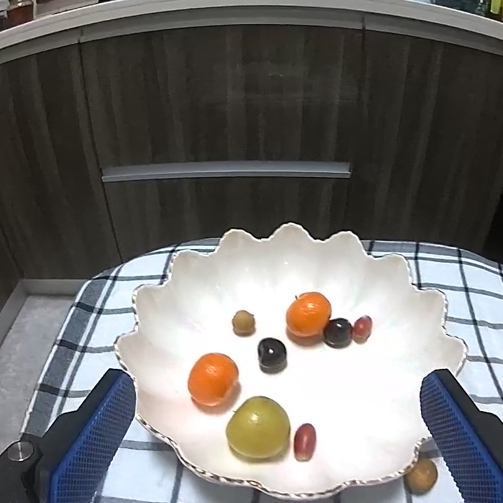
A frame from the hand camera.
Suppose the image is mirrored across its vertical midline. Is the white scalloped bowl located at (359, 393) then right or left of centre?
Left

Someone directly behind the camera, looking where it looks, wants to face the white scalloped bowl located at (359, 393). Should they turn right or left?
Right

